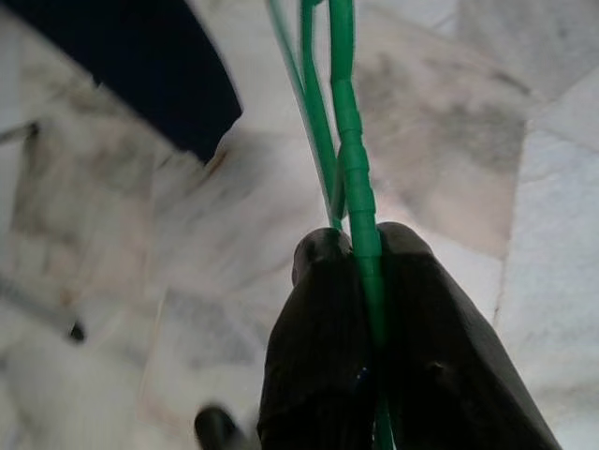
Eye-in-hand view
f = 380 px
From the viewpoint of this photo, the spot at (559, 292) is 56 cm away.
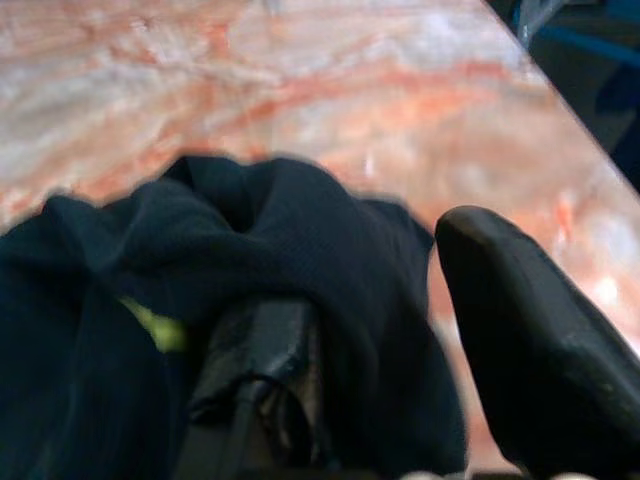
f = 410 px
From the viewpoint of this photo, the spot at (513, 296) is 6 cm away.
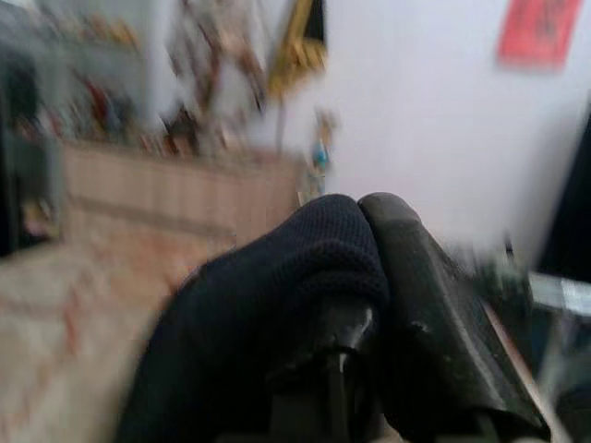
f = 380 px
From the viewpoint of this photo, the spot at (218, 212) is 92 cm away.
